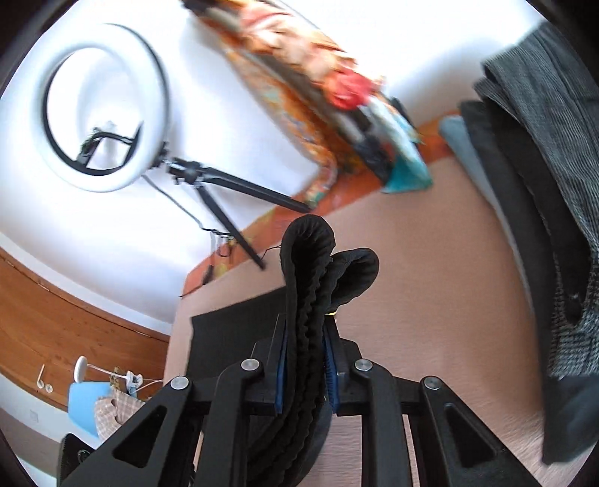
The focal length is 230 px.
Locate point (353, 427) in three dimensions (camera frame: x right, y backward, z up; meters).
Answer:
(0.044, -0.151, -0.140)

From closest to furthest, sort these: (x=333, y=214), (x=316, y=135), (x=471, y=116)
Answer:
(x=471, y=116) < (x=316, y=135) < (x=333, y=214)

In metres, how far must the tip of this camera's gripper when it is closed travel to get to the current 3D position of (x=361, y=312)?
0.09

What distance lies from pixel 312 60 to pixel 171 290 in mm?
952

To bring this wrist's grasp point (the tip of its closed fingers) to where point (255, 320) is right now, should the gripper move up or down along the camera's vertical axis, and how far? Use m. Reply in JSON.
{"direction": "down", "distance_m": 0.046}

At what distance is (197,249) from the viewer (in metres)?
0.55

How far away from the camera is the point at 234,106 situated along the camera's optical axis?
239mm

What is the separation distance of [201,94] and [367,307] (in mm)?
315

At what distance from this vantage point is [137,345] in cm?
129.8

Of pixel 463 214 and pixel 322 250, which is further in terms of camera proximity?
pixel 463 214

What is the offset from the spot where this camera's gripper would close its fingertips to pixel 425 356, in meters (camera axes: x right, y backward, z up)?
(0.091, -0.013, -0.035)

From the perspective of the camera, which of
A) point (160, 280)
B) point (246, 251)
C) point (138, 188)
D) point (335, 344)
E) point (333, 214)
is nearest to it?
point (335, 344)

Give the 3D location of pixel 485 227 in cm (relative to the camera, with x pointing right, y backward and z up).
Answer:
(15.0, -14.2, 2.6)

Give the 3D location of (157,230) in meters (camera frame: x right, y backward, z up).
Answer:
(-0.350, -0.482, 0.071)

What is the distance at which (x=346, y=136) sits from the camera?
0.19 meters

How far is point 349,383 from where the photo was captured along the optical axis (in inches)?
2.66

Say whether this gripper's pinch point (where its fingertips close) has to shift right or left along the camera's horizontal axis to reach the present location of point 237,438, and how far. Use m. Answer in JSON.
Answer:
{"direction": "left", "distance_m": 0.017}

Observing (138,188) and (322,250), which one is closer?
(322,250)

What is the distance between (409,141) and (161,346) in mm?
1924

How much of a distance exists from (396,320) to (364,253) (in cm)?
9.4

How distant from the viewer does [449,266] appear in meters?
0.16

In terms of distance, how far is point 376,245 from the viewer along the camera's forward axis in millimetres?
218

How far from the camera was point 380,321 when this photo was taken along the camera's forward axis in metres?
0.18

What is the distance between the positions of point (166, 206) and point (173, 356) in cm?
38.9

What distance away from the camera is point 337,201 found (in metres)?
0.29

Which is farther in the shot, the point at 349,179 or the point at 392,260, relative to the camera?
the point at 349,179

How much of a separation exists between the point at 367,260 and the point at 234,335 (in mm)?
276
